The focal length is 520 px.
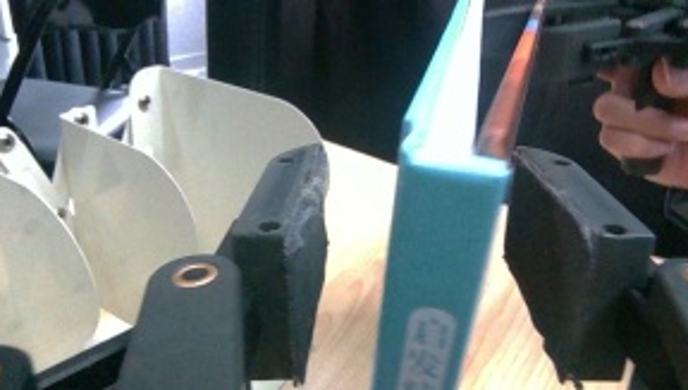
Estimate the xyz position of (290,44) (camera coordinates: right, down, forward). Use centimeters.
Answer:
(-16.2, -45.9, 157.1)

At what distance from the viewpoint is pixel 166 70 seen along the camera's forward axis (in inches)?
13.33

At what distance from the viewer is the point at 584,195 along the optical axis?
0.274ft

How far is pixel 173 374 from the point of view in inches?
2.13

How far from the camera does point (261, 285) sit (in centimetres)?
7.4

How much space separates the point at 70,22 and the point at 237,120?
28.15 inches

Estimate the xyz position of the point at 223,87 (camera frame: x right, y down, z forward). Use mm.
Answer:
(-74, -67, 322)

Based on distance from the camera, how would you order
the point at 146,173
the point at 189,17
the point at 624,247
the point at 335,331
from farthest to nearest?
1. the point at 189,17
2. the point at 335,331
3. the point at 146,173
4. the point at 624,247

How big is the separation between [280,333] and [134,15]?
1113 mm

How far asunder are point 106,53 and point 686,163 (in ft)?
7.502

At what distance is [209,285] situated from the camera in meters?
0.068

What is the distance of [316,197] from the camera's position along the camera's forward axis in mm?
89

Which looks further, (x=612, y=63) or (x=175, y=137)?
(x=175, y=137)

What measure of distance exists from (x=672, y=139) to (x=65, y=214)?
14.33 inches

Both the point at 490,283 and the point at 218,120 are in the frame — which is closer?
the point at 218,120

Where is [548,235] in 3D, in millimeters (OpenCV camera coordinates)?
(35, 7, 86)

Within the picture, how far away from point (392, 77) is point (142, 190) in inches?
50.70

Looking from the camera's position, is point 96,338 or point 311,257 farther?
point 96,338

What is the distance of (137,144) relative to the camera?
34.9cm

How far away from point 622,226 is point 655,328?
0.015 m

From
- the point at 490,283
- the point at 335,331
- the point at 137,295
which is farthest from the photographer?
the point at 490,283

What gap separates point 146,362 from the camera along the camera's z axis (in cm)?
5.6

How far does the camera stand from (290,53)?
5.197 feet
